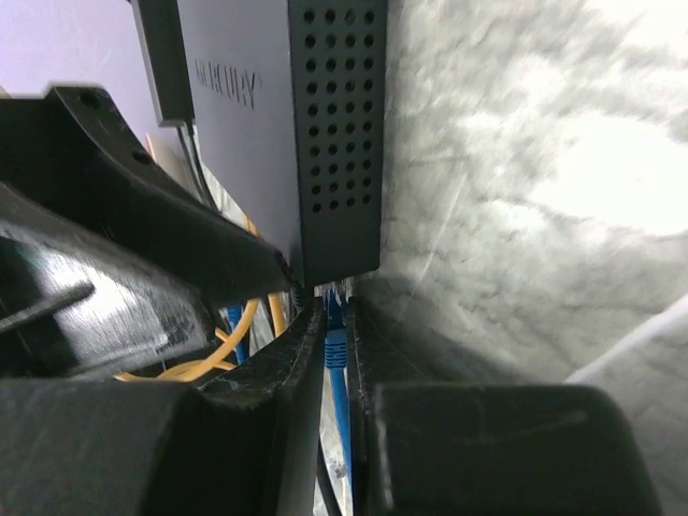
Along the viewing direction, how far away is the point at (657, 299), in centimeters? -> 5.9
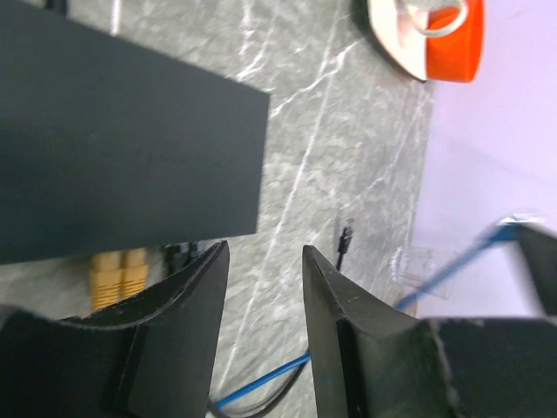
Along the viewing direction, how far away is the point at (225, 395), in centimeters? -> 28.6
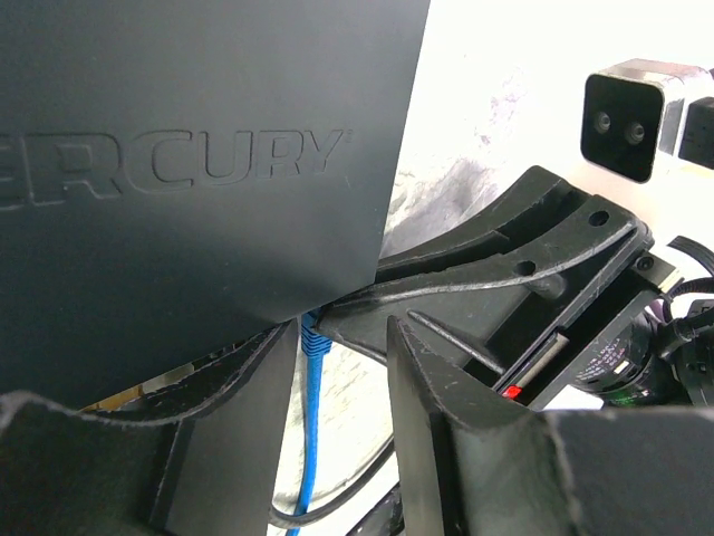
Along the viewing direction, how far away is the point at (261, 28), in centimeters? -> 8.5
